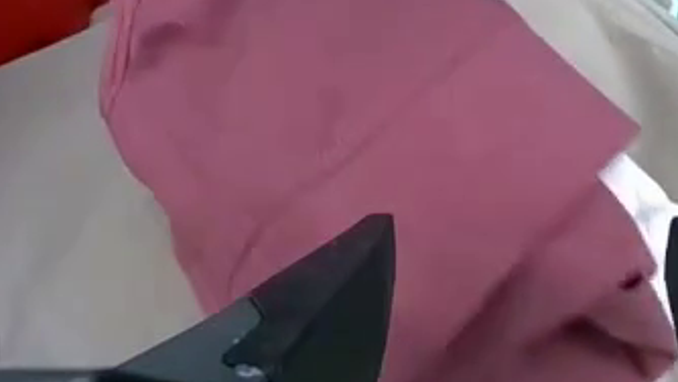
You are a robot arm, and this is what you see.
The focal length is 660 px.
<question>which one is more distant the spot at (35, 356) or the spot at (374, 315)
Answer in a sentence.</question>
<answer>As for the spot at (35, 356) and the spot at (374, 315), the farther away is the spot at (35, 356).</answer>
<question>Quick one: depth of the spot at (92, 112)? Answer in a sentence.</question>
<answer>The distance from the camera to the spot at (92, 112) comes out to 23.6 centimeters.</answer>
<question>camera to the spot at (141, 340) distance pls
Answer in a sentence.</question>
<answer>The camera sees the spot at (141, 340) at a depth of 19.3 centimeters.</answer>
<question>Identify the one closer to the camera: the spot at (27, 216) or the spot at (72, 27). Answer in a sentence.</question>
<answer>For the spot at (27, 216) versus the spot at (72, 27), closer to the camera is the spot at (27, 216).</answer>
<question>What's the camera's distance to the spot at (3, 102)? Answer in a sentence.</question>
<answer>The spot at (3, 102) is at a depth of 24.1 centimeters.</answer>
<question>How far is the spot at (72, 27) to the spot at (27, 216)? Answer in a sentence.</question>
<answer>A straight line from the spot at (72, 27) to the spot at (27, 216) would be 10.9 centimeters long.</answer>
